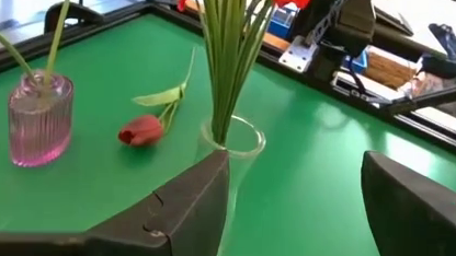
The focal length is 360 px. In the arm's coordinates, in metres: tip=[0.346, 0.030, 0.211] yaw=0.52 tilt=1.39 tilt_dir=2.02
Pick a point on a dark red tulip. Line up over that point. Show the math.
Dark red tulip: pixel (141, 132)
Spot straight below the gripper: below the picture
Error right in the picture ≈ -0.074 m
Error up in the picture ≈ 0.229 m
Picture right, in the arm's axes = (cos(yaw), sin(yaw)) = (cos(0.52), sin(0.52)) = (0.868, 0.497)
Picture up, in the arm's axes = (-sin(yaw), cos(yaw)) = (-0.497, 0.868)
Move = error right · picture right + error up · picture up = -0.074 · (0.868, 0.497) + 0.229 · (-0.497, 0.868) = (-0.178, 0.162) m
New position = tip + move = (0.346, 0.030) + (-0.178, 0.162) = (0.168, 0.192) m
Distance to move = √((-0.178)² + 0.162²) = 0.241 m
Already lined up (within 0.02 m)? 0.241 ≥ 0.02, so no
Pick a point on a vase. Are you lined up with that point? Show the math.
Vase: pixel (40, 105)
Spot straight below the gripper: below the picture
Error right in the picture ≈ -0.159 m
Error up in the picture ≈ 0.183 m
Picture right, in the arm's axes = (cos(yaw), sin(yaw)) = (cos(0.52), sin(0.52)) = (0.868, 0.497)
Picture up, in the arm's axes = (-sin(yaw), cos(yaw)) = (-0.497, 0.868)
Move = error right · picture right + error up · picture up = -0.159 · (0.868, 0.497) + 0.183 · (-0.497, 0.868) = (-0.229, 0.080) m
New position = tip + move = (0.346, 0.030) + (-0.229, 0.080) = (0.117, 0.110) m
Distance to move = √((-0.229)² + 0.080²) = 0.243 m
Lined up (within 0.02 m)? 0.243 ≥ 0.02, so no
